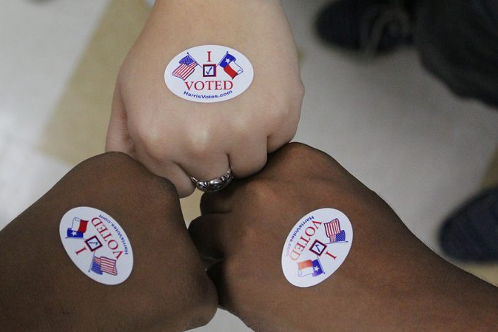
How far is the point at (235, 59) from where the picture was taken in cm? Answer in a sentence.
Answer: The picture puts the point at (235, 59) at a depth of 29.8 centimetres.
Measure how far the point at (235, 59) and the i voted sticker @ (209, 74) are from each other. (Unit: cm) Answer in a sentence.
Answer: Measured in 3D, the distance from the point at (235, 59) to the i voted sticker @ (209, 74) is 1.4 centimetres.
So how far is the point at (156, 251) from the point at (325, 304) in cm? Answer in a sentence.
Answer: distance from the point at (156, 251) to the point at (325, 304) is roughly 7.6 centimetres
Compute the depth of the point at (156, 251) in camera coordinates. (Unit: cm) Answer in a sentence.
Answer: The camera is separated from the point at (156, 251) by 29.3 centimetres.
